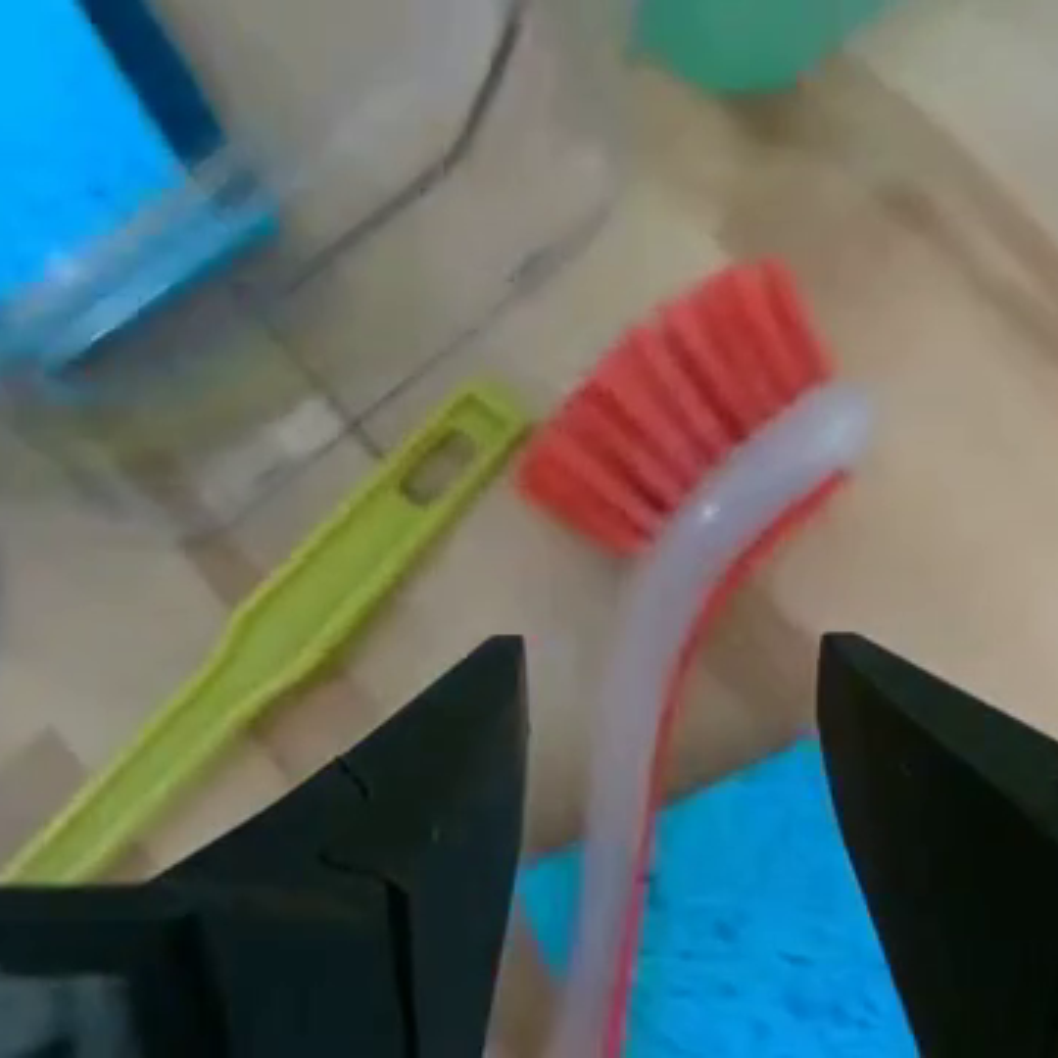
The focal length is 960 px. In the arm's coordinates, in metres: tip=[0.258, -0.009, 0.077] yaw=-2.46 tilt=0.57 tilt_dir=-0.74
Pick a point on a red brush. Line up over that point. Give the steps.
Red brush: at (680, 442)
Where the gripper would land: (700, 704)
Offset right in the image ≈ -0.004 m
Offset up in the image ≈ 0.051 m
Image right, in the arm's axes = (cos(yaw), sin(yaw)) = (cos(-2.46), sin(-2.46)) = (-0.777, -0.630)
Image up, in the arm's axes = (-sin(yaw), cos(yaw)) = (0.630, -0.777)
Move = offset right × image right + offset up × image up = -0.004 × (-0.777, -0.630) + 0.051 × (0.630, -0.777) = (0.035, -0.037) m
Target = tip + move = (0.258, -0.009) + (0.035, -0.037) = (0.293, -0.046) m
Length of the move = √(0.035² + (-0.037)²) = 0.051 m
Lined up before the move (within 0.02 m)? 0.051 ≥ 0.02, so no
